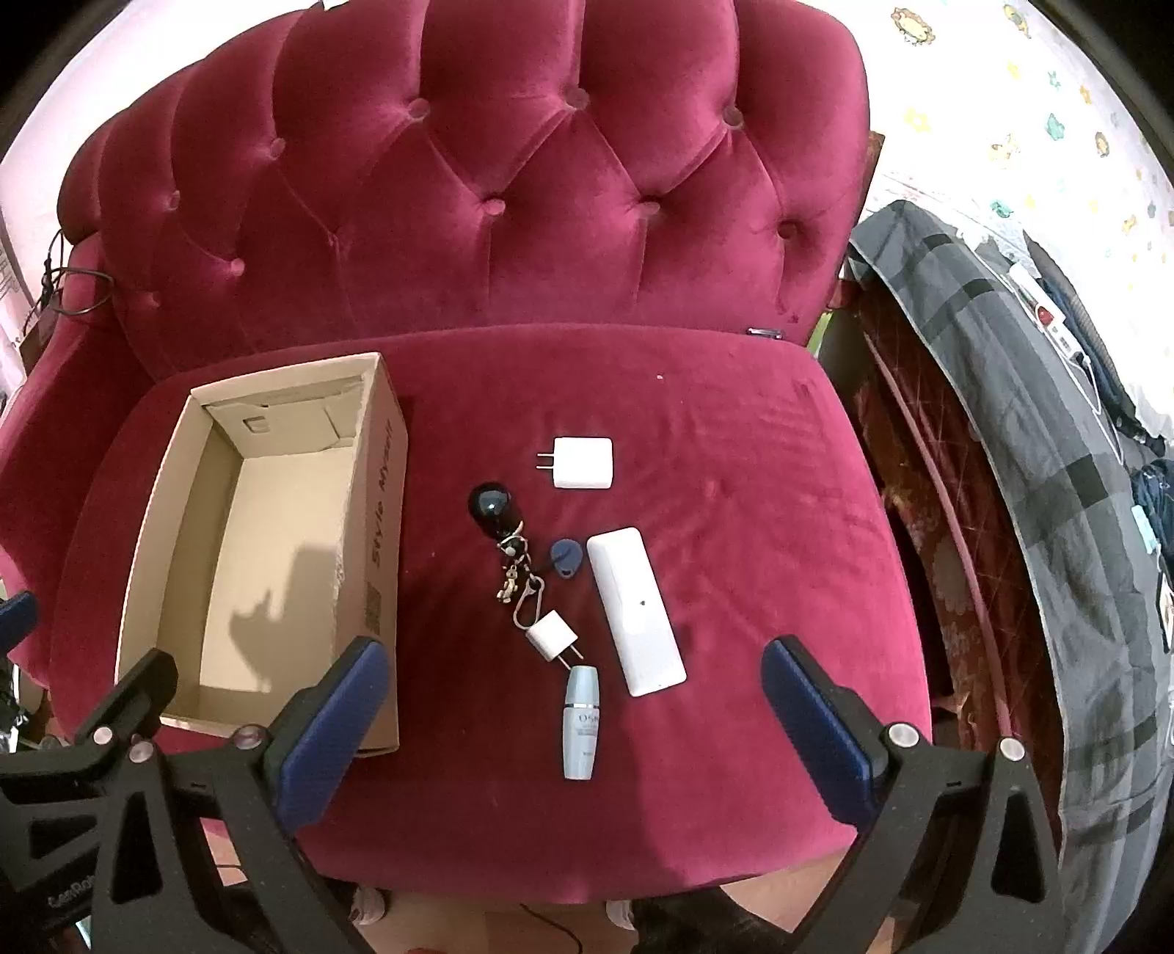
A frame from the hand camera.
[request] With y measured downward from the top of the image, whose center has the higher y number, the white charger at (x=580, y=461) or the long white remote?
[reply] the long white remote
[request] Were the photo printed and hung upside down on a wall, which of the white charger or the long white remote would be seen nearer the ceiling?
[reply] the long white remote
